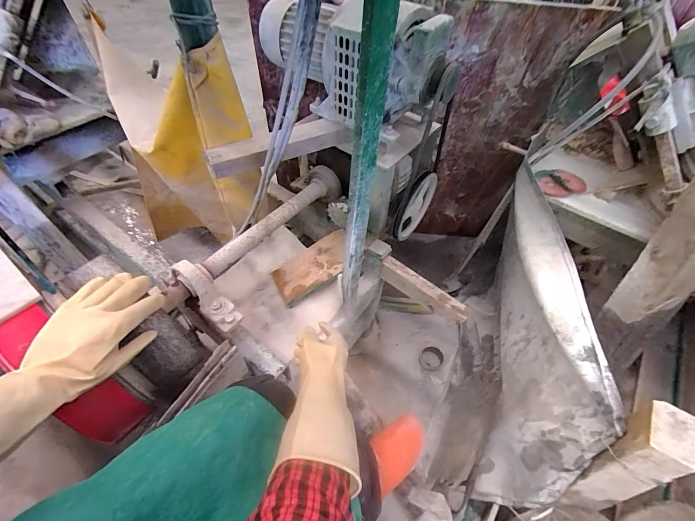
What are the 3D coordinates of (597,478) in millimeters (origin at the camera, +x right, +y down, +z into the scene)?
(384, 335, 500)

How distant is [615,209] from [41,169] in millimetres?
1521

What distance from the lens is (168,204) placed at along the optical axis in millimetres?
1154

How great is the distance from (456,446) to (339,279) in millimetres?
592

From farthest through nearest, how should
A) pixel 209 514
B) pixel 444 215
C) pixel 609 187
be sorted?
pixel 444 215 → pixel 609 187 → pixel 209 514

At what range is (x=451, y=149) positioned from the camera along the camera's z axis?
3.962ft

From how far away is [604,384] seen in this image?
0.523 metres

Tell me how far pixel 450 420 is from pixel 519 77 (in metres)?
1.093

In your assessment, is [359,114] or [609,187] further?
[609,187]

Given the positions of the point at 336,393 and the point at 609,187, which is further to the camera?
the point at 609,187

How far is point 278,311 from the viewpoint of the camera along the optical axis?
34.37 inches

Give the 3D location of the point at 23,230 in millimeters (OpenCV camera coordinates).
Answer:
(-774, -73, 777)

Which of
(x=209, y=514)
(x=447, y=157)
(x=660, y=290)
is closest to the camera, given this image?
(x=209, y=514)

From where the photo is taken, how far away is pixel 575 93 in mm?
799

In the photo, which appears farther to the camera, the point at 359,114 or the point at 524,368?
the point at 524,368

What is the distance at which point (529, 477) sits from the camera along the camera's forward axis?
0.649m

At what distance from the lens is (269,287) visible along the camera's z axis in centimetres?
91.7

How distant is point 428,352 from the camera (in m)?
1.231

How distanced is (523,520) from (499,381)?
36.8 cm

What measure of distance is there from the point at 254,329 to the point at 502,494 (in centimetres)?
68.0

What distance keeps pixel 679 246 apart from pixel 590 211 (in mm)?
190

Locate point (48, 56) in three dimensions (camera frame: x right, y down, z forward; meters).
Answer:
(-0.862, -0.588, 0.940)

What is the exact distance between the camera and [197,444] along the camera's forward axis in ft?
1.222
